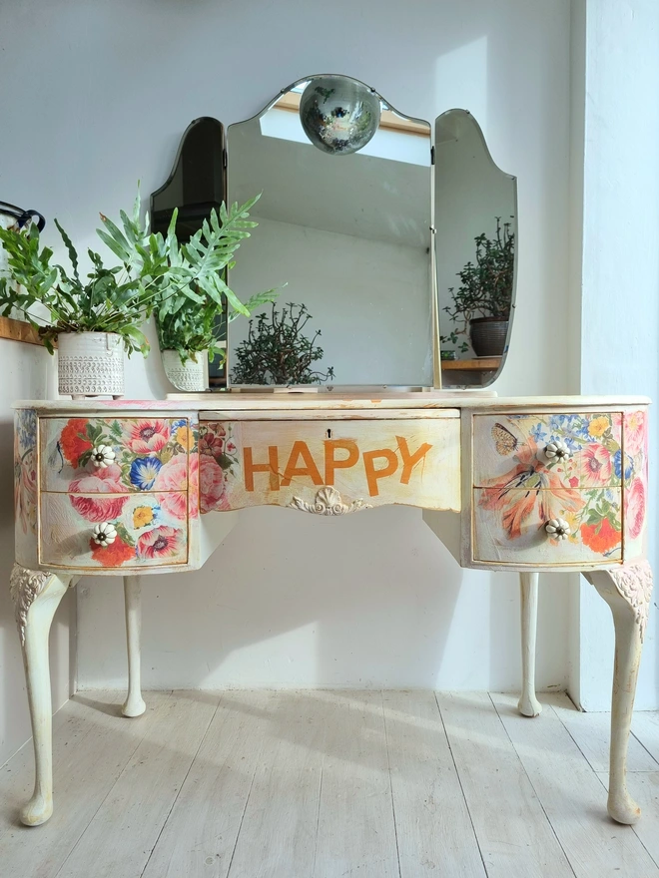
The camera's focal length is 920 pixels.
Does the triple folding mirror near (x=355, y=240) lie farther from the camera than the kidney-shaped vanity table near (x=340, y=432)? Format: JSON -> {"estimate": true}
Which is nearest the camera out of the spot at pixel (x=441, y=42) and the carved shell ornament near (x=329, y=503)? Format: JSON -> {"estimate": "carved shell ornament near (x=329, y=503)"}
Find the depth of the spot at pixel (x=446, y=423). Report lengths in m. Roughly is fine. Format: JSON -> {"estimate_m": 1.6}
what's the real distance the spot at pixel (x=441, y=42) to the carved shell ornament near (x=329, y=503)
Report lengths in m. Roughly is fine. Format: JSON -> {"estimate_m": 1.1}
